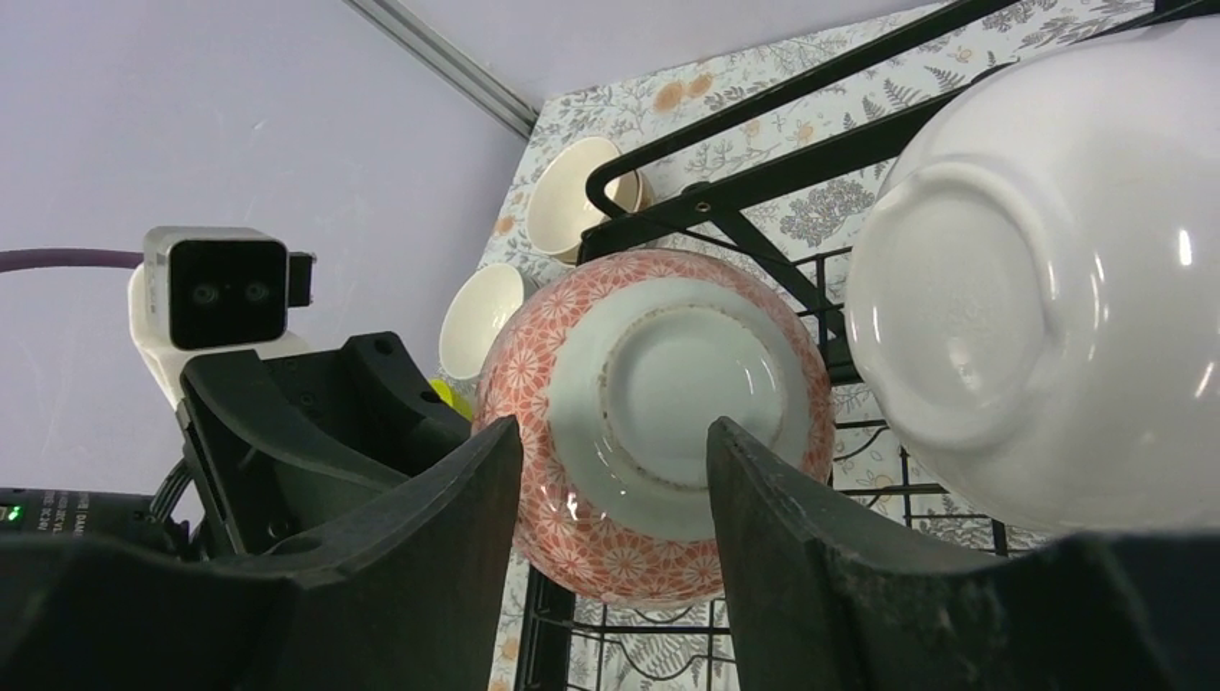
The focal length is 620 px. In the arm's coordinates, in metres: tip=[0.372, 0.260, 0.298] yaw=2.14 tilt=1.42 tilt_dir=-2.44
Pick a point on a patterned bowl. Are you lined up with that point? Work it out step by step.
Patterned bowl: pixel (653, 346)
Spot straight below the gripper: (612, 429)
Offset right in the image ≈ 0.011 m
Offset up in the image ≈ 0.019 m
Image right, in the arm's axes = (cos(yaw), sin(yaw)) = (cos(2.14), sin(2.14)) = (-0.539, 0.842)
Image up, in the arm's axes = (-sin(yaw), cos(yaw)) = (-0.842, -0.539)
Move = offset right × image right + offset up × image up = 0.011 × (-0.539, 0.842) + 0.019 × (-0.842, -0.539) = (-0.022, -0.001) m
Goal = tip + move = (0.372, 0.260) + (-0.022, -0.001) = (0.350, 0.259) m
Distance to move = √((-0.022)² + (-0.001)²) = 0.022 m
Lined up (within 0.02 m)? 0.022 ≥ 0.02, so no
